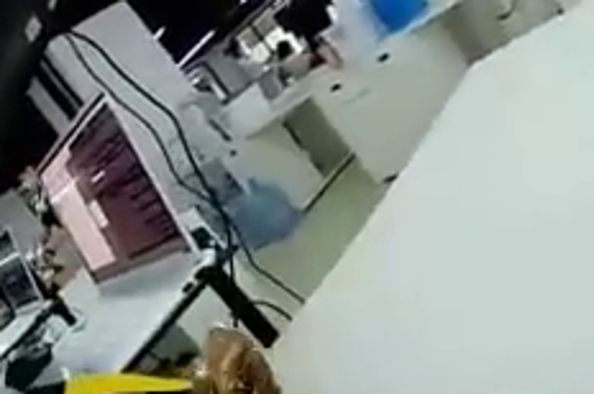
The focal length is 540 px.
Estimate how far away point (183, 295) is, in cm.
60.3
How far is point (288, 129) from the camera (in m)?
4.006
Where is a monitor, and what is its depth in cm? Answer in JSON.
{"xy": [103, 193], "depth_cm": 73.6}
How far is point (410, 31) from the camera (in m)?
2.573
